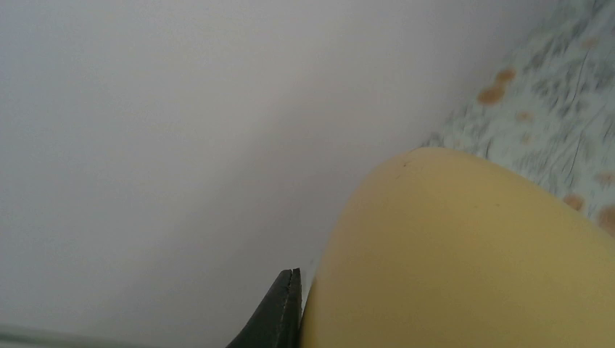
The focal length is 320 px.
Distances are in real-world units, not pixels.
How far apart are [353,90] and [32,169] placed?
1.182ft

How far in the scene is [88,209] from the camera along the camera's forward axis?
335 millimetres

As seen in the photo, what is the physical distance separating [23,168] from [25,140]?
29 millimetres

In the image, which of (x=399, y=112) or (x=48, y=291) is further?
(x=399, y=112)

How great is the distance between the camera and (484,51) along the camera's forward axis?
0.490 meters

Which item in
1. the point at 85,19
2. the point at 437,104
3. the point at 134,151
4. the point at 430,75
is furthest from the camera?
the point at 437,104

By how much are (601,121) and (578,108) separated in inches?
1.28

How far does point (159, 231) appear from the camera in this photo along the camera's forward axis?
1.261ft

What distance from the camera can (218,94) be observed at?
1.113 ft

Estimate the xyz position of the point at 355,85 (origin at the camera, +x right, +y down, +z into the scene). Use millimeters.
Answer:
(62, -115, 414)

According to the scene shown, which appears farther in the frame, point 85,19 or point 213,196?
point 213,196

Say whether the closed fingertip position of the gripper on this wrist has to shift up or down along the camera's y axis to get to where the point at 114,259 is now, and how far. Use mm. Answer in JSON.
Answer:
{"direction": "down", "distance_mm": 70}

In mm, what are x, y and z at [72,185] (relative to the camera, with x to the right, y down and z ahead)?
(-242, 13, 317)

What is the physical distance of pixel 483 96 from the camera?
500 mm

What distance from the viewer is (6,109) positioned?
268mm

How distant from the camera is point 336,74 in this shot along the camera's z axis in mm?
392

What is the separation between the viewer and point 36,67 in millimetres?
264

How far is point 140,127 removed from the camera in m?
0.320

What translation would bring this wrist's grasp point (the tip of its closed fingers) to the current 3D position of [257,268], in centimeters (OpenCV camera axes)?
(-8.2, 11.5, 39.6)

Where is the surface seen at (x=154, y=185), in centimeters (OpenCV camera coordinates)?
(-17.6, 1.5, 35.5)

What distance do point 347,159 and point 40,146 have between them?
0.357 meters

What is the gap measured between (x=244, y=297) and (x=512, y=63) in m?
0.575

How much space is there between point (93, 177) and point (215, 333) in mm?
333

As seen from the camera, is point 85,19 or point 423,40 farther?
point 423,40

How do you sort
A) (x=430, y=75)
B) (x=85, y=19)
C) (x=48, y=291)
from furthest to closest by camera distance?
1. (x=430, y=75)
2. (x=48, y=291)
3. (x=85, y=19)

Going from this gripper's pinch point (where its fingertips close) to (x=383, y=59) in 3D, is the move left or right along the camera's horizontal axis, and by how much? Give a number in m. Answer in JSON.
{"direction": "right", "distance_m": 0.097}

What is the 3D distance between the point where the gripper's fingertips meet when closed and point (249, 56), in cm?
29.5
